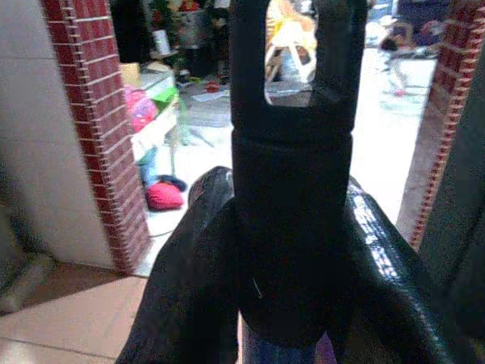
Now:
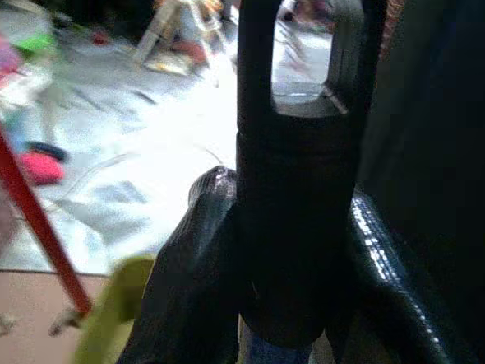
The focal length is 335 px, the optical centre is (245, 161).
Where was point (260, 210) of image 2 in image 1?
on the gripper
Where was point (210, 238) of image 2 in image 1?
on the gripper
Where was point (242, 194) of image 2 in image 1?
on the gripper
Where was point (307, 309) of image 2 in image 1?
on the gripper
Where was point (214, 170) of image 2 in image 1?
on the gripper
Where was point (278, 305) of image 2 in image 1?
on the gripper
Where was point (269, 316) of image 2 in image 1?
on the gripper
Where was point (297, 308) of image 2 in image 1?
on the gripper
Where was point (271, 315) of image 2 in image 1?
on the gripper
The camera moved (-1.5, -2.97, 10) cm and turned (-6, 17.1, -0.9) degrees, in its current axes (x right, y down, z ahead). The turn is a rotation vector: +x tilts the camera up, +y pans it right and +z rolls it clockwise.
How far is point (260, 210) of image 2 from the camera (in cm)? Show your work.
Same point in image 1: it moves with the camera, so can't triangulate
Depth by eye ≈ 6.2 cm
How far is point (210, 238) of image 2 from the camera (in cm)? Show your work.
Same point in image 1: it moves with the camera, so can't triangulate
Depth by eye ≈ 6.1 cm
